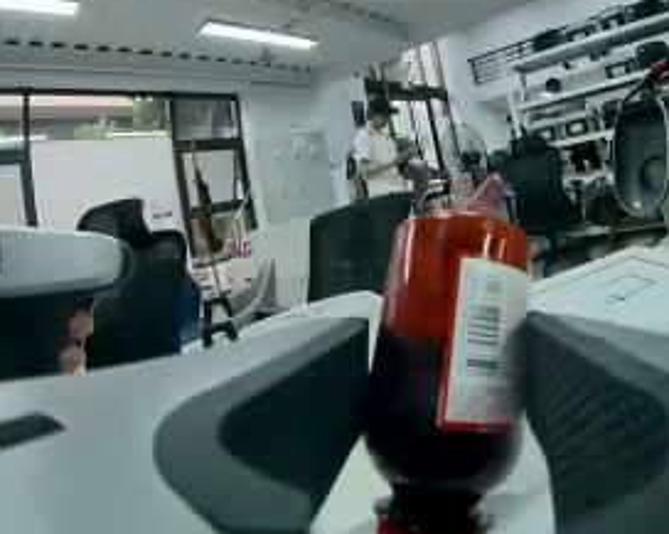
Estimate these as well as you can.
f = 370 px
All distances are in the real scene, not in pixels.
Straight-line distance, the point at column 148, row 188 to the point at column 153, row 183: 0.3ft.
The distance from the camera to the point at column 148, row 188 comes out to 14.5ft.
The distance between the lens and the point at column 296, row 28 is 11.3ft.
